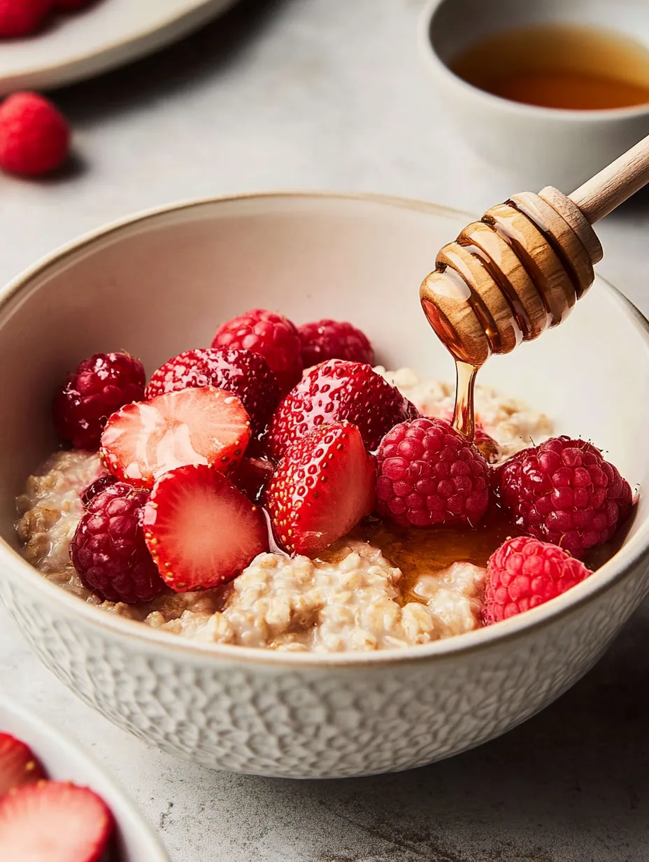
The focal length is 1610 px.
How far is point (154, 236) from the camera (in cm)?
34.5
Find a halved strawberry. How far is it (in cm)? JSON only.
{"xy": [175, 434], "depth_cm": 31.0}
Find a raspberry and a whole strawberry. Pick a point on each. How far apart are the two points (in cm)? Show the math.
Raspberry: at (564, 494), depth ≈ 29.7 cm
Whole strawberry: at (338, 404), depth ≈ 31.3 cm
Offset in the image plane ≈ 4.5 cm
Depth offset = 31.3 - 29.7 = 1.6 cm
Straight-line distance = √(offset in the image plane² + depth offset²) = √(4.5² + 1.6²) = 4.8 cm
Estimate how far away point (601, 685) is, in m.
0.31
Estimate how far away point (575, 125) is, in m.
0.39
